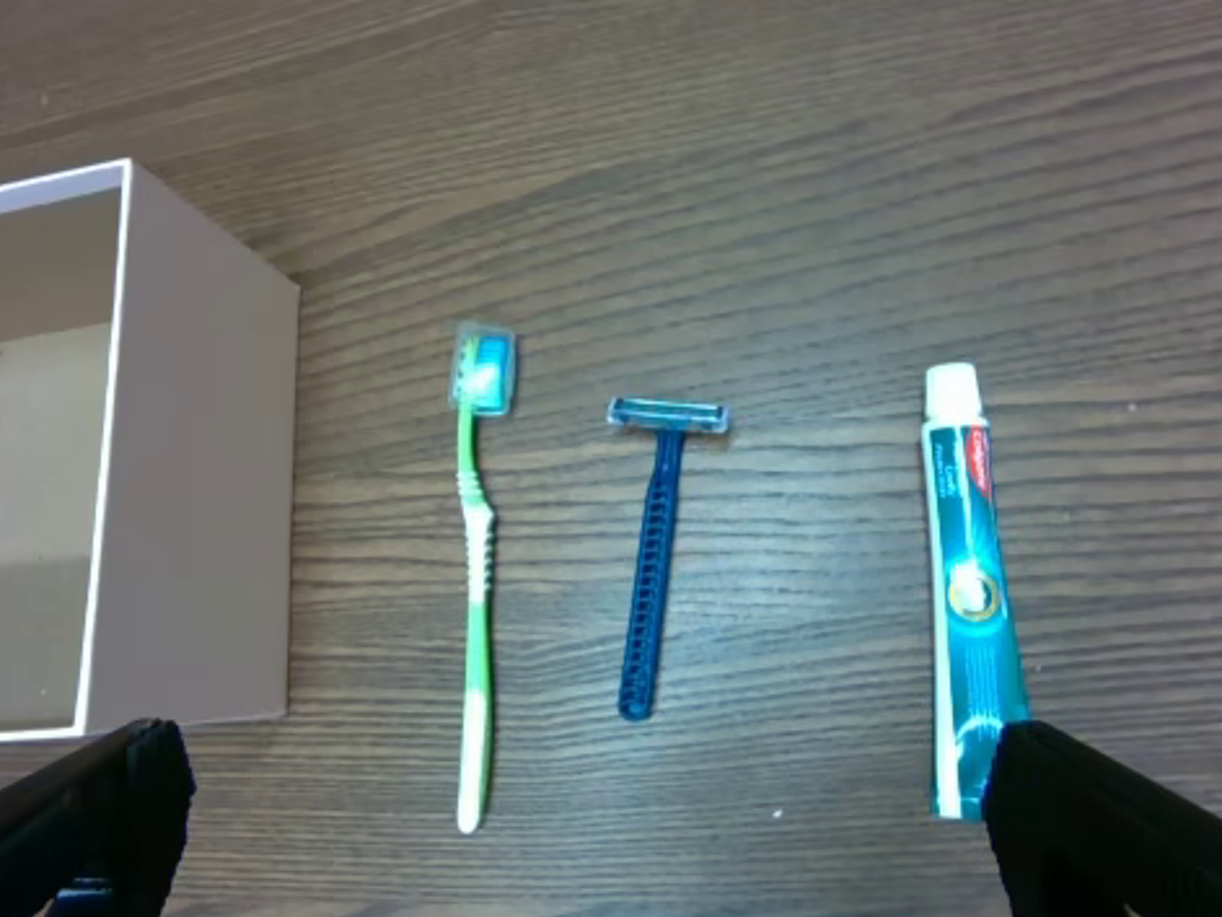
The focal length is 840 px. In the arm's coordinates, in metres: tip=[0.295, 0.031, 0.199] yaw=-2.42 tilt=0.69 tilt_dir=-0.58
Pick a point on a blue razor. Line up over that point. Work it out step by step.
Blue razor: at (677, 418)
Spot straight below the gripper: (708, 699)
Offset right in the image ≈ -0.008 m
Offset up in the image ≈ 0.099 m
Image right, in the arm's axes = (cos(yaw), sin(yaw)) = (cos(-2.42), sin(-2.42)) = (-0.751, -0.661)
Image up, in the arm's axes = (-sin(yaw), cos(yaw)) = (0.661, -0.751)
Move = offset right * image right + offset up * image up = -0.008 * (-0.751, -0.661) + 0.099 * (0.661, -0.751) = (0.071, -0.069) m
Goal = tip + move = (0.295, 0.031) + (0.071, -0.069) = (0.366, -0.038) m
Length of the move = sqrt(0.071^2 + (-0.069)^2) = 0.099 m
Lined up before the move (within 0.02 m)? 0.099 >= 0.02, so no
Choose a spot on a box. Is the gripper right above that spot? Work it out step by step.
Box: at (27, 335)
Spot straight below the gripper: (708, 699)
Offset right in the image ≈ -0.324 m
Offset up in the image ≈ 0.166 m
Image right, in the arm's axes = (cos(yaw), sin(yaw)) = (cos(-2.42), sin(-2.42)) = (-0.751, -0.661)
Image up, in the arm's axes = (-sin(yaw), cos(yaw)) = (0.661, -0.751)
Move = offset right * image right + offset up * image up = -0.324 * (-0.751, -0.661) + 0.166 * (0.661, -0.751) = (0.353, 0.089) m
Goal = tip + move = (0.295, 0.031) + (0.353, 0.089) = (0.648, 0.120) m
Length of the move = sqrt(0.353^2 + 0.089^2) = 0.364 m
Lined up (within 0.02 m)? 0.364 >= 0.02, so no
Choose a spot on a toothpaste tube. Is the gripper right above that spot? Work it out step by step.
Toothpaste tube: at (977, 646)
Spot straight below the gripper: (708, 699)
Offset right in the image ≈ 0.085 m
Offset up in the image ≈ 0.017 m
Image right, in the arm's axes = (cos(yaw), sin(yaw)) = (cos(-2.42), sin(-2.42)) = (-0.751, -0.661)
Image up, in the arm's axes = (-sin(yaw), cos(yaw)) = (0.661, -0.751)
Move = offset right * image right + offset up * image up = 0.085 * (-0.751, -0.661) + 0.017 * (0.661, -0.751) = (-0.053, -0.069) m
Goal = tip + move = (0.295, 0.031) + (-0.053, -0.069) = (0.242, -0.038) m
Length of the move = sqrt((-0.053)^2 + (-0.069)^2) = 0.087 m
Lined up (within 0.02 m)? 0.087 >= 0.02, so no
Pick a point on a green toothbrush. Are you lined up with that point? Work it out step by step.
Green toothbrush: at (482, 387)
Spot straight below the gripper: (708, 699)
Offset right in the image ≈ -0.083 m
Offset up in the image ≈ 0.117 m
Image right, in the arm's axes = (cos(yaw), sin(yaw)) = (cos(-2.42), sin(-2.42)) = (-0.751, -0.661)
Image up, in the arm's axes = (-sin(yaw), cos(yaw)) = (0.661, -0.751)
Move = offset right * image right + offset up * image up = -0.083 * (-0.751, -0.661) + 0.117 * (0.661, -0.751) = (0.140, -0.033) m
Goal = tip + move = (0.295, 0.031) + (0.140, -0.033) = (0.435, -0.002) m
Length of the move = sqrt(0.140^2 + (-0.033)^2) = 0.144 m
Lined up (within 0.02 m)? 0.144 >= 0.02, so no
